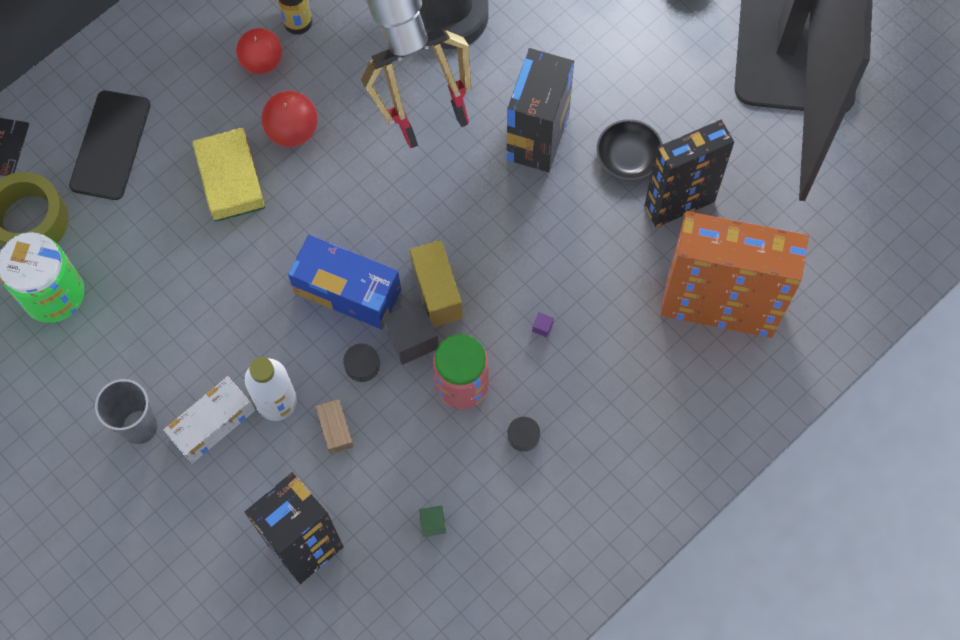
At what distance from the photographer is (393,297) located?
210.6 centimetres

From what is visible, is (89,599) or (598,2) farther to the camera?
(598,2)

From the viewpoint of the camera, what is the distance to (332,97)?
2236 millimetres

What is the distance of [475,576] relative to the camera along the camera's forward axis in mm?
2007

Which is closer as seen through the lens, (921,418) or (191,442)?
(191,442)

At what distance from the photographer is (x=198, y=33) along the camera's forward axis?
7.455 ft

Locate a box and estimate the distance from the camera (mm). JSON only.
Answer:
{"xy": [345, 281], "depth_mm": 2064}

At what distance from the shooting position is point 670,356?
2102mm

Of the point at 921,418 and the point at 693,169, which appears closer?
the point at 693,169

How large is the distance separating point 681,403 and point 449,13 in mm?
636

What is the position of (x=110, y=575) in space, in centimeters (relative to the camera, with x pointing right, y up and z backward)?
(-47.3, -32.7, -201.2)

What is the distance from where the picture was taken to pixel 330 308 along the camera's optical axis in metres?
2.129

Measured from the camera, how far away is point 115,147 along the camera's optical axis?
2.204 m

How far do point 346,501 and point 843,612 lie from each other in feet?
3.481

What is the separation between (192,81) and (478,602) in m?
0.849

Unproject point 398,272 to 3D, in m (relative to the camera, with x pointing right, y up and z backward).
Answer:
(-0.108, 0.063, -2.074)

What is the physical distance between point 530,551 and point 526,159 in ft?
1.783

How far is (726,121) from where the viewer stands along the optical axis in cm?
221.7

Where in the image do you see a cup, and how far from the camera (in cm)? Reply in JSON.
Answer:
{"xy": [126, 411], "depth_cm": 206.6}
